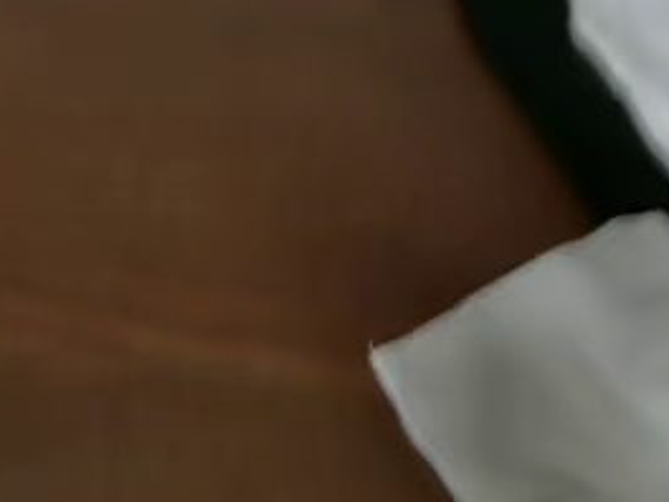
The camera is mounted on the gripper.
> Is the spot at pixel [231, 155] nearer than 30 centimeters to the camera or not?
no
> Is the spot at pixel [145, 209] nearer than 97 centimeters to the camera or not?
yes
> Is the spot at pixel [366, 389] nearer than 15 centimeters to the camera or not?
no
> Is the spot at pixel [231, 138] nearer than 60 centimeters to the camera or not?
yes
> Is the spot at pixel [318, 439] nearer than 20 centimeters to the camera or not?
no
